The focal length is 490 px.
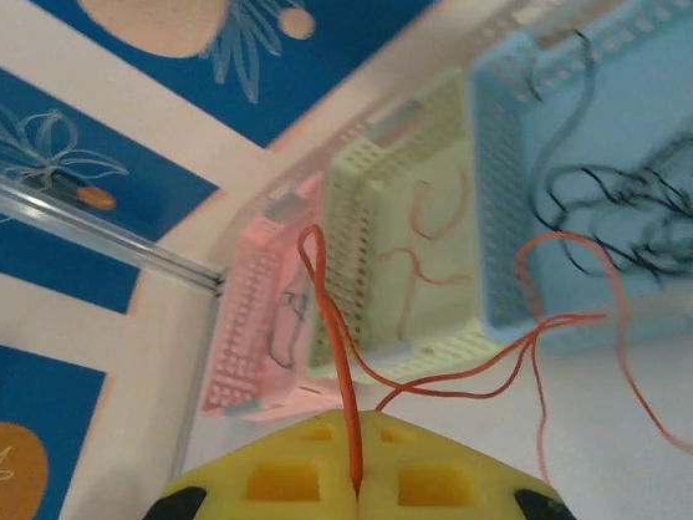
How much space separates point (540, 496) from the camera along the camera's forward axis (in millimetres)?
62

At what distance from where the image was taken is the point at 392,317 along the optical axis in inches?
21.18

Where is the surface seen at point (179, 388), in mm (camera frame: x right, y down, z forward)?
(-312, 241, 916)

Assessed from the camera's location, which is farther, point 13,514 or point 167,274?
point 167,274

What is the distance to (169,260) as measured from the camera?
38.10 inches

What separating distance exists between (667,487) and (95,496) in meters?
0.789

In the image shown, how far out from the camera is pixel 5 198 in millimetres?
805

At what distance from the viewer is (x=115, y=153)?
2.390ft

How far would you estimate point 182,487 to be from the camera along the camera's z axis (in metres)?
0.064

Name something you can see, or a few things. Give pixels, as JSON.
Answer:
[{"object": "thin red-orange cable", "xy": [344, 371]}]

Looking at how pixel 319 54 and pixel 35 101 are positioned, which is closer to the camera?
pixel 319 54

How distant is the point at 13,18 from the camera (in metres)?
0.547

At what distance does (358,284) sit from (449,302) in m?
0.126

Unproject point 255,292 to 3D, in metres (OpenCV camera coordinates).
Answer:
(-0.135, 0.049, 0.729)

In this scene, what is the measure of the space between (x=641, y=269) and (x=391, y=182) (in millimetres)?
340

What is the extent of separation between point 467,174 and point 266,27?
272 millimetres

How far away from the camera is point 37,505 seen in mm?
710

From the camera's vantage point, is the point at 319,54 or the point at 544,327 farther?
the point at 319,54
